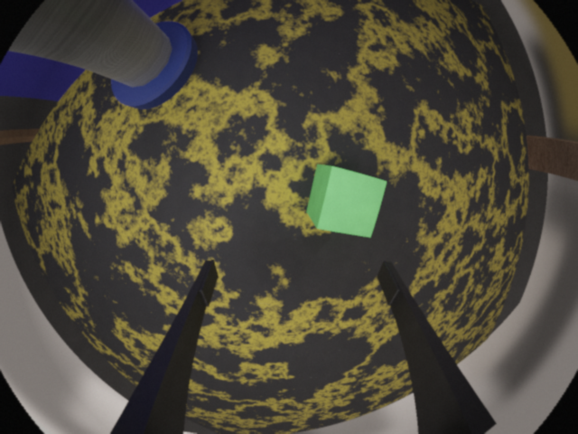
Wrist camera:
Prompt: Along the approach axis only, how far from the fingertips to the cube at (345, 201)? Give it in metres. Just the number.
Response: 0.036

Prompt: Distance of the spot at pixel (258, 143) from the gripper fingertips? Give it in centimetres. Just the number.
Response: 10.7

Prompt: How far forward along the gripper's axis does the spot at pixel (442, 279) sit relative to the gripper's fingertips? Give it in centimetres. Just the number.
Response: 6.2

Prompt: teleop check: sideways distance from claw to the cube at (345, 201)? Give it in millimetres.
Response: 32 to the right

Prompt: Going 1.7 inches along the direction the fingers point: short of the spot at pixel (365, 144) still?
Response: yes

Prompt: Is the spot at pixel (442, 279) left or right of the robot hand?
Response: right

